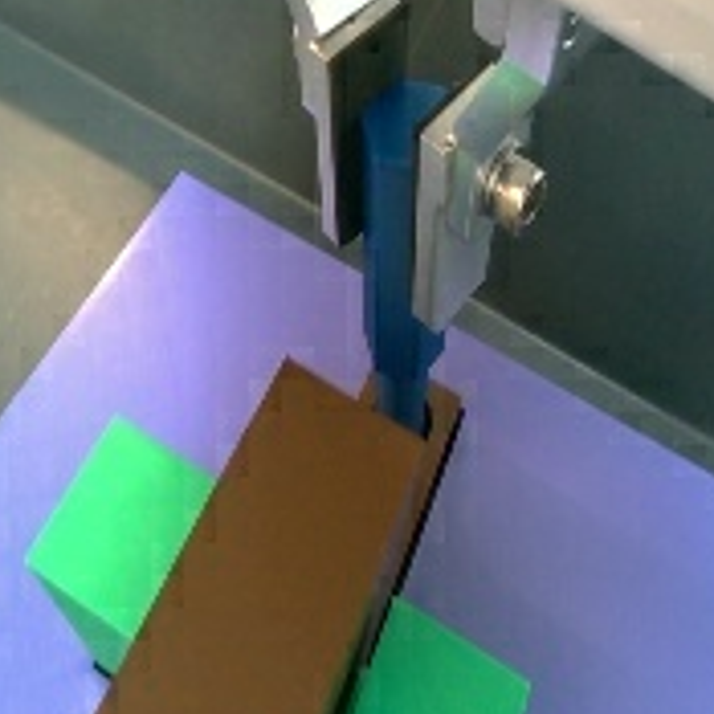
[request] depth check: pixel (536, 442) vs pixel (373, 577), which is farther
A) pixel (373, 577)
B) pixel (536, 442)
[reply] B
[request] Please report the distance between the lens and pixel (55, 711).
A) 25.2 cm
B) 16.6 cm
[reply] B
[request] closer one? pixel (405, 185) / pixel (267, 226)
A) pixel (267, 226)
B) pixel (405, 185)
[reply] B
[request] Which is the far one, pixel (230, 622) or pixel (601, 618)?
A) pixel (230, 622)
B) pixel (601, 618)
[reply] B
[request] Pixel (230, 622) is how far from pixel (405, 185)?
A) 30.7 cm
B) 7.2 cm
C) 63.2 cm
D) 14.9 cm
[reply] B
